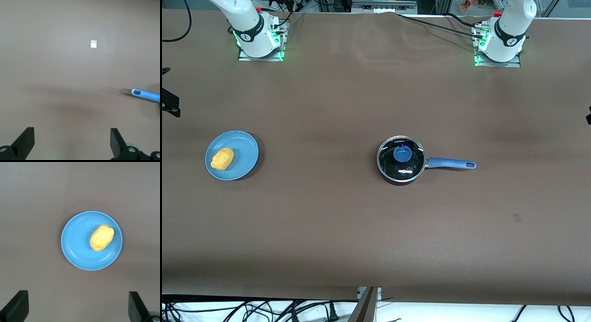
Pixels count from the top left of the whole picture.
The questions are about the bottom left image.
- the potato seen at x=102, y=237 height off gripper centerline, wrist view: up 0.004 meters
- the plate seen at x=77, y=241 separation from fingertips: 0.410 meters
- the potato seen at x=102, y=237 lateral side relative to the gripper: right
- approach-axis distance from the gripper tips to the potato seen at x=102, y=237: 0.369 meters
